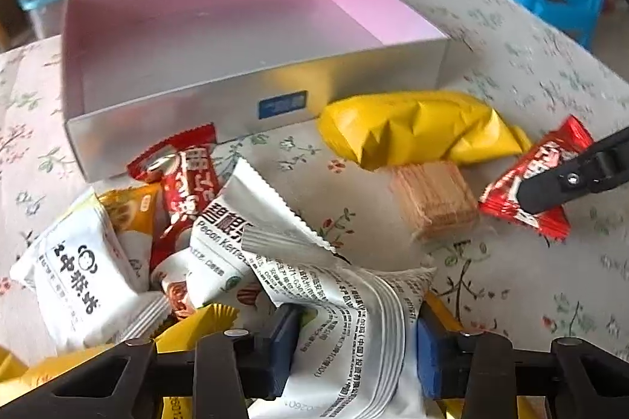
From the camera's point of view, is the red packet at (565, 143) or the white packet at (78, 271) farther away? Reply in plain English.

The red packet is further away.

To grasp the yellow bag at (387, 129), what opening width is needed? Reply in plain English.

Around 0.041 meters across.

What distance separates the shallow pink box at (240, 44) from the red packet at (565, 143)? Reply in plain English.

Estimated: 0.259 meters.

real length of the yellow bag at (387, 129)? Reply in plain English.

I'd put the yellow bag at (387, 129) at 0.109 meters.

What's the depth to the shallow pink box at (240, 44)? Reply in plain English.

Somewhere near 0.341 meters.

